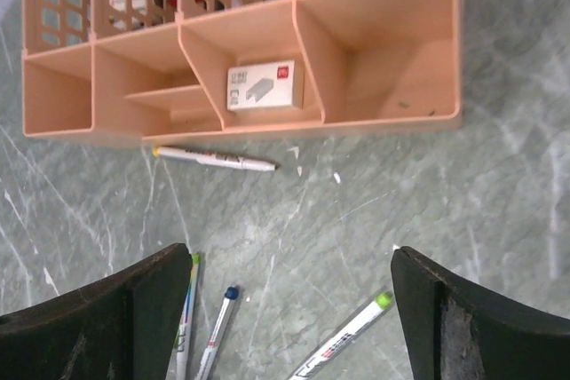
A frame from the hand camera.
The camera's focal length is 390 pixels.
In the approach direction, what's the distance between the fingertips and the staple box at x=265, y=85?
About 15.6 centimetres.

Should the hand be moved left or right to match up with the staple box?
Left.

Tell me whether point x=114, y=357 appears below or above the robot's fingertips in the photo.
Below.

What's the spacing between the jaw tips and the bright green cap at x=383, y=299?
About 14.4 centimetres.

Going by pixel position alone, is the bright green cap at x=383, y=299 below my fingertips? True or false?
True.

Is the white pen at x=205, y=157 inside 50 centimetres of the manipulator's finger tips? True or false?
True.

